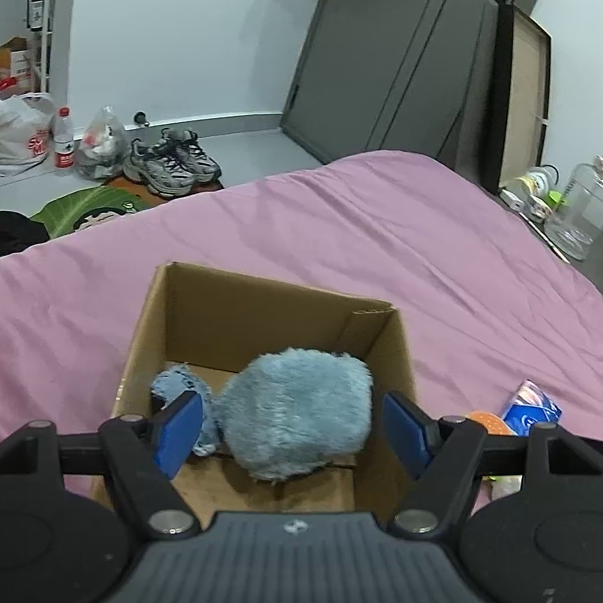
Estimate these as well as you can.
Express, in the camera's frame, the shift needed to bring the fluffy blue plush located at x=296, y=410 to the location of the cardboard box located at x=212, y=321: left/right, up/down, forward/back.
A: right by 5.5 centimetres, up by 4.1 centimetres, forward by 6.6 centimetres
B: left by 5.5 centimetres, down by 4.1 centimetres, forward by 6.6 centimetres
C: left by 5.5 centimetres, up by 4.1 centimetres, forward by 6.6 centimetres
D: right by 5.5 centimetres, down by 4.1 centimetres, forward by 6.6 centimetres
C: left by 5.5 centimetres, up by 4.1 centimetres, forward by 6.6 centimetres
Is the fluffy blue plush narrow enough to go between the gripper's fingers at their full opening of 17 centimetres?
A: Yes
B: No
A: Yes
